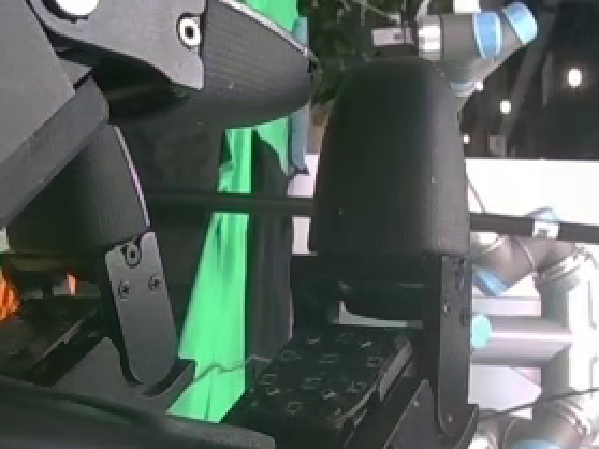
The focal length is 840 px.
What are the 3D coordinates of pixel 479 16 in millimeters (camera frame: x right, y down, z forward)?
(288, -330, 1337)

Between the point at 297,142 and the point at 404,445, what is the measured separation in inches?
69.05

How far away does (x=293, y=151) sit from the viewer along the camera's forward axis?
1.844 metres

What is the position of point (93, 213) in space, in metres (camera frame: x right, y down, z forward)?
(-0.037, -0.002, 0.152)

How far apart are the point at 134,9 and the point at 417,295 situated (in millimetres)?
66

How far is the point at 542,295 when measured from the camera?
1.804m

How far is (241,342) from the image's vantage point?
113.8 centimetres

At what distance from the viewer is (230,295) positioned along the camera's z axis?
108.8 cm

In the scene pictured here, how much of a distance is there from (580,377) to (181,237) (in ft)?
3.507

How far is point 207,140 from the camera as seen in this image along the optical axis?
102.9 cm

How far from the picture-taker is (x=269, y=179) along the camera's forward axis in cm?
128.5

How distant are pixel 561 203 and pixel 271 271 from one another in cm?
100.1

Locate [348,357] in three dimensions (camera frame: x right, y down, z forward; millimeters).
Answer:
(9, 23, 142)

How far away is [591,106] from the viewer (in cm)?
501.7

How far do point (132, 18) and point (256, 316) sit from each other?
44.98 inches

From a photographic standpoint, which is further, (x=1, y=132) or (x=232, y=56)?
(x=232, y=56)

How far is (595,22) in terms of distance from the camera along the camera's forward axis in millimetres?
5124

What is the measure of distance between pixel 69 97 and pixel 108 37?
0.011 m

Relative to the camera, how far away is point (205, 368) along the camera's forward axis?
0.997m
